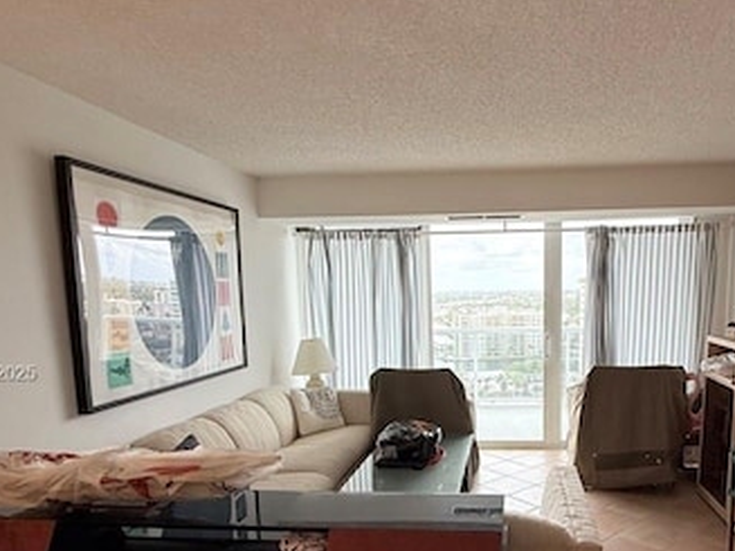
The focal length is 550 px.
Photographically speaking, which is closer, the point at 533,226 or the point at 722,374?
the point at 722,374

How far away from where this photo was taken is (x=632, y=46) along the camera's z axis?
6.39ft

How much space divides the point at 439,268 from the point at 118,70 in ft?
10.1

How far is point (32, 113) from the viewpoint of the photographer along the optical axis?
261 centimetres

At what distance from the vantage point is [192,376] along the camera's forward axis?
3398 millimetres

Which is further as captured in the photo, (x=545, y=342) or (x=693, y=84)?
(x=545, y=342)

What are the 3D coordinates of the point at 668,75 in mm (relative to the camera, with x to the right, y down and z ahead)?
(1221, -784, 2170)

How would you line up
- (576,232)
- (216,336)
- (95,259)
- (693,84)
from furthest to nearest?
(576,232) > (216,336) > (95,259) > (693,84)

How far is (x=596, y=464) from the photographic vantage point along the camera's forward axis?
11.4 ft

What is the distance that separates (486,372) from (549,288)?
3.13 ft

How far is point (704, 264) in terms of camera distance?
13.8 ft

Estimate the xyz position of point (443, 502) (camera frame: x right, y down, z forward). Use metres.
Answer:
(0.23, 0.68, 1.53)

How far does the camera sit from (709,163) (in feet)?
11.7

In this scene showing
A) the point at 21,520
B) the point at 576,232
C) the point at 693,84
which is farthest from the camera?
the point at 576,232

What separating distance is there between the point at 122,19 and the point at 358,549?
177 centimetres

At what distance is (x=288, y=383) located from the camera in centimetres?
476

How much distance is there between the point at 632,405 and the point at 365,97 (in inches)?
102

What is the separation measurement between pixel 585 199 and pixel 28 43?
3065mm

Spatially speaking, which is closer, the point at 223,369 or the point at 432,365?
the point at 223,369

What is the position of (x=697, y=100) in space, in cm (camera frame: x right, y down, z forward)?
(151, -78, 241)

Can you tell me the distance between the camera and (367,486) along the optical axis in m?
2.79

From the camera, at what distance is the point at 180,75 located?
252 cm

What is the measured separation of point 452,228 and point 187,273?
235cm
